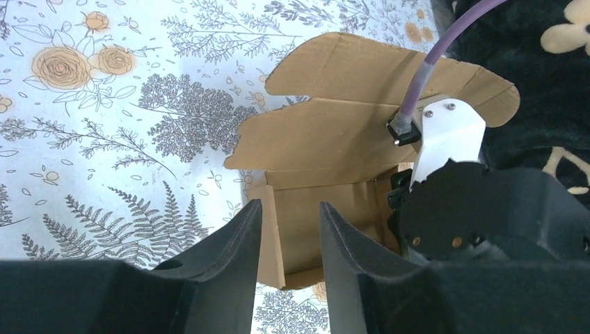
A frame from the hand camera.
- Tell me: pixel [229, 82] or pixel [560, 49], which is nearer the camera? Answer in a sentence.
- Looking at pixel [229, 82] and pixel [560, 49], what sits nearer the lens is pixel [229, 82].
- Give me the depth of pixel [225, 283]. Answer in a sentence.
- From the lens, pixel [225, 283] is about 7.3 centimeters away.
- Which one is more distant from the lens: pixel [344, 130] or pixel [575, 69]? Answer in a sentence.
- Ranking pixel [344, 130] and pixel [575, 69] by depth, the farther comes out as pixel [575, 69].
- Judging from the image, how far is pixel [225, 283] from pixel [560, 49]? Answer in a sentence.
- The 3D distance between pixel [225, 283] and pixel [560, 49] comes to 54.9 centimeters.
